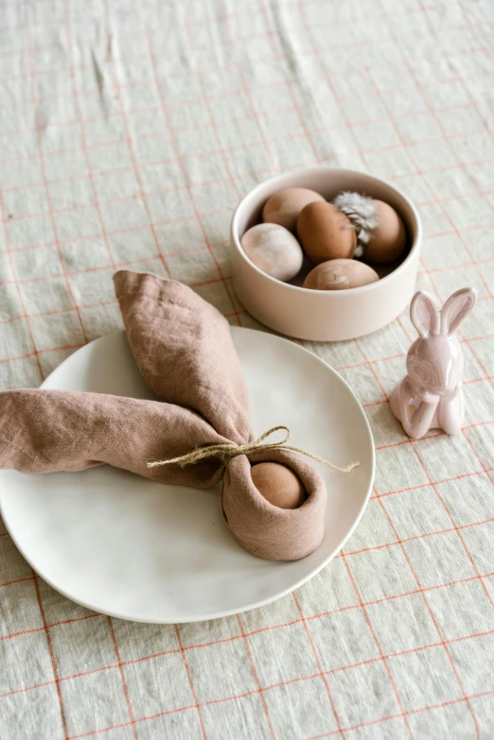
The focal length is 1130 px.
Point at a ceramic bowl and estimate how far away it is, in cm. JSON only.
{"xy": [323, 302], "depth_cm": 86.5}
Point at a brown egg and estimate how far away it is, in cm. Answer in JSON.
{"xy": [340, 275], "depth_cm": 87.0}
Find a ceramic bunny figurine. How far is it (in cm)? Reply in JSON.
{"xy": [433, 368], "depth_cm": 77.6}
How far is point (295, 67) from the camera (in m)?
1.17
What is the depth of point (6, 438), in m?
0.76
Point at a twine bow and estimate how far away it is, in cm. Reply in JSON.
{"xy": [244, 449], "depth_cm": 76.0}
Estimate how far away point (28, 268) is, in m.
0.97
